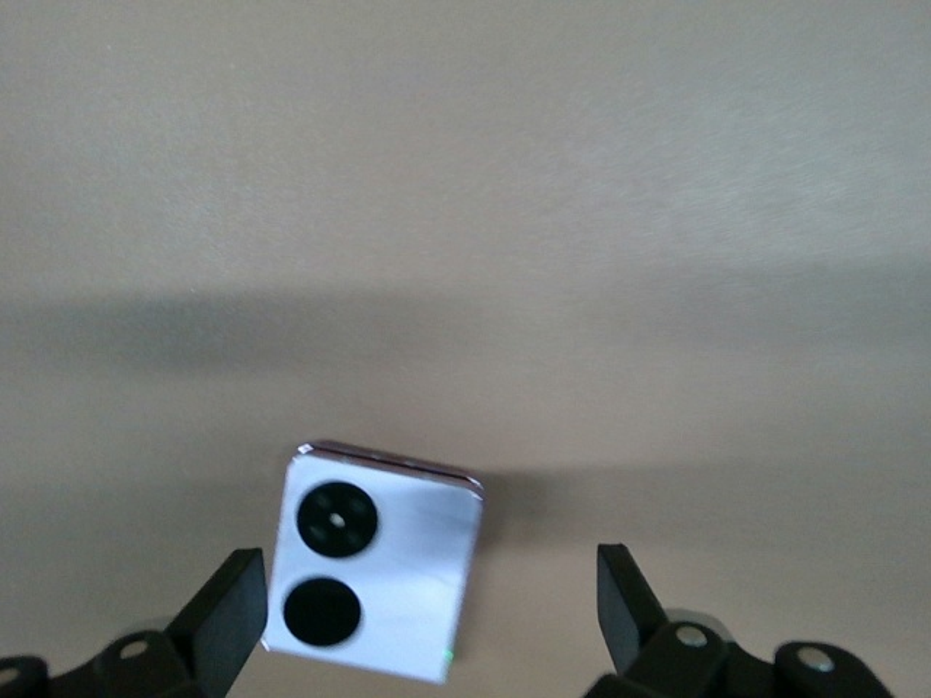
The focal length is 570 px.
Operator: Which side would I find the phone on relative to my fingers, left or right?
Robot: left
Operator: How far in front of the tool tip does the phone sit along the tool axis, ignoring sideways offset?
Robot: 40 mm
